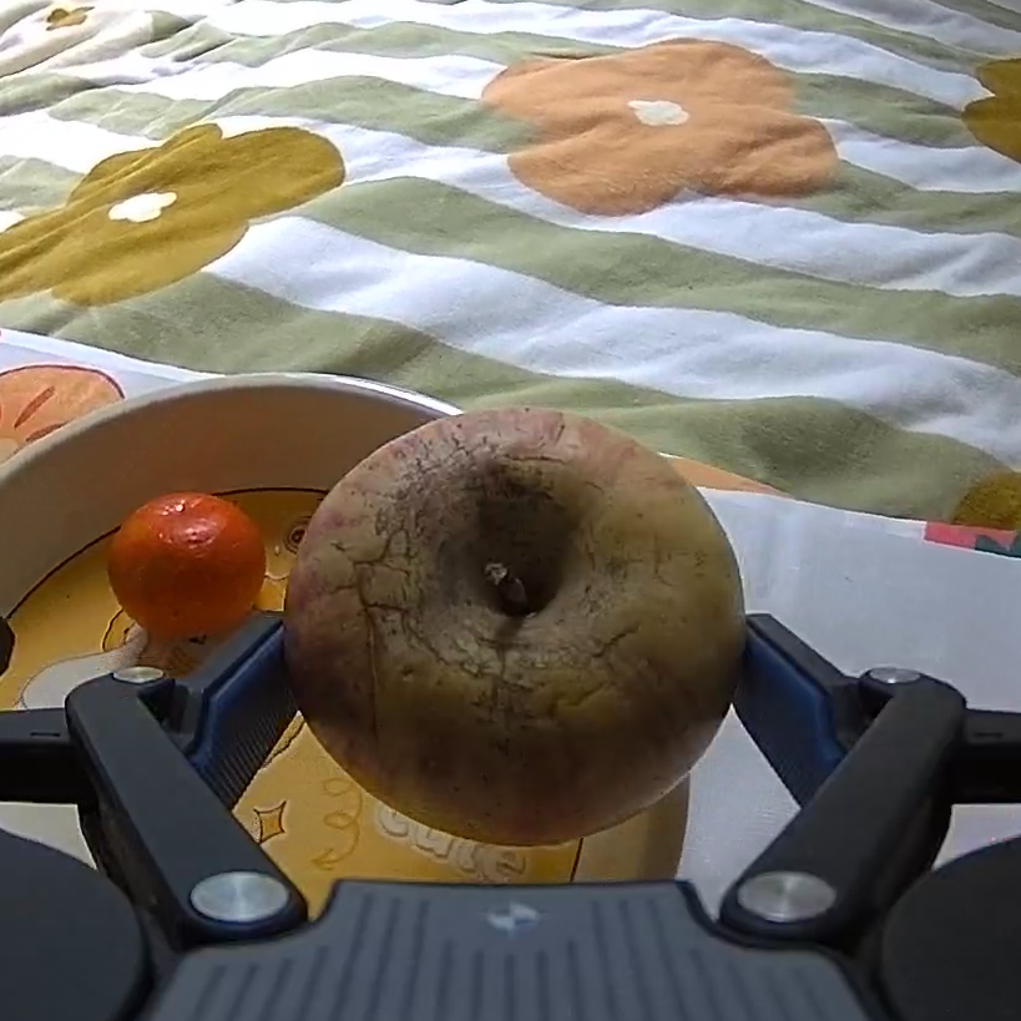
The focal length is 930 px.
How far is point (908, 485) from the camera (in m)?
0.451
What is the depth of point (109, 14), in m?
0.927
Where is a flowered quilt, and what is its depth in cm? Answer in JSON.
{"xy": [818, 212], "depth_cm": 62.3}
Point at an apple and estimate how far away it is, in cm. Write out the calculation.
Location: (512, 622)
Endpoints: (297, 556), (731, 693)
Span in the image = √((731 - 297)² + (693 - 556)²) = 455 px
True span ≈ 6.0 cm
Distance from the camera = focal length · true span / span in the image = 930 · 6.0 / 455 = 12.3 cm
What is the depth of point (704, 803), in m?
0.190
